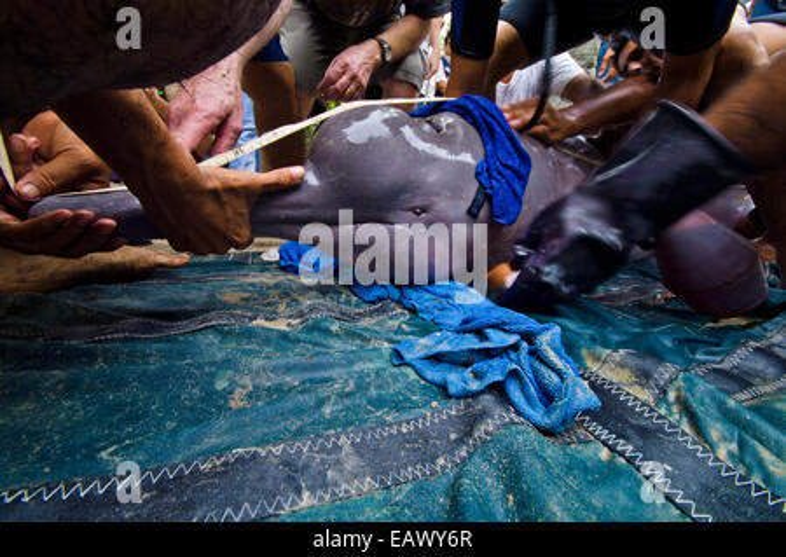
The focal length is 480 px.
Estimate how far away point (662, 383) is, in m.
0.564
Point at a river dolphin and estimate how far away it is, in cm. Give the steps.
Location: (381, 191)
Edge pixels: (30, 212), (591, 170)
Apparent size = sqrt((591 - 30)^2 + (212 - 170)^2) = 563 px
Actual size ≈ 79.3 cm
Distance from the camera = focal length * actual size / apparent size = 480 * 79.3 / 563 = 67.6 cm
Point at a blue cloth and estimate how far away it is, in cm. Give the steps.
Location: (475, 344)
Edge pixels: (283, 247), (594, 407)
Apparent size = sqrt((594 - 283)^2 + (407 - 247)^2) = 350 px
Actual size ≈ 41.7 cm
Distance from the camera = focal length * actual size / apparent size = 480 * 41.7 / 350 = 57.2 cm
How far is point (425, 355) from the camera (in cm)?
57.2
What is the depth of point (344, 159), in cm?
64.2
